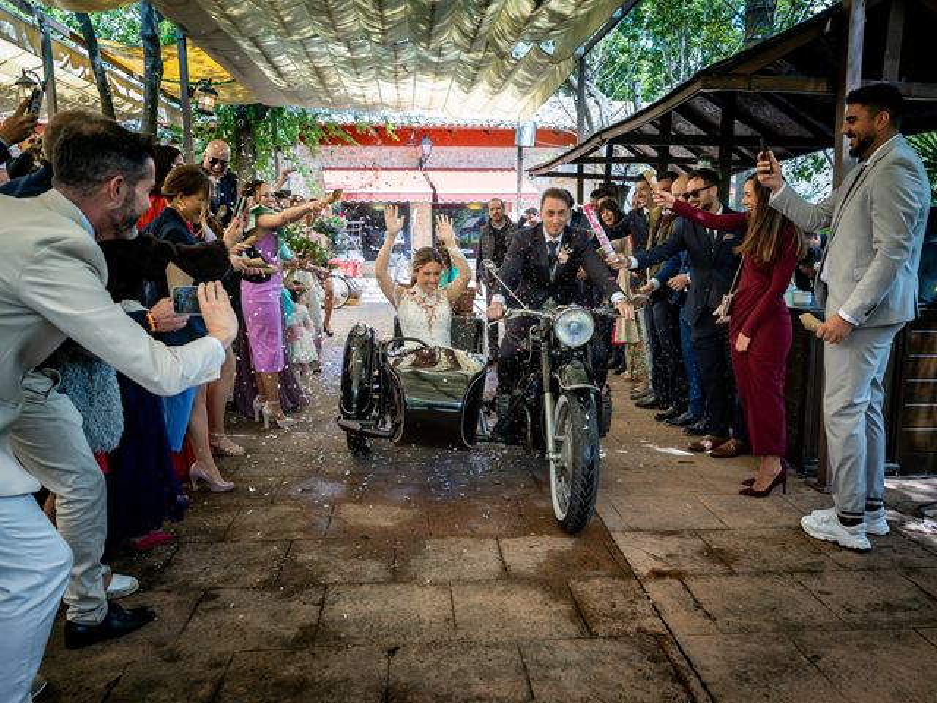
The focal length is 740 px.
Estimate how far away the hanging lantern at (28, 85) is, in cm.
659.4
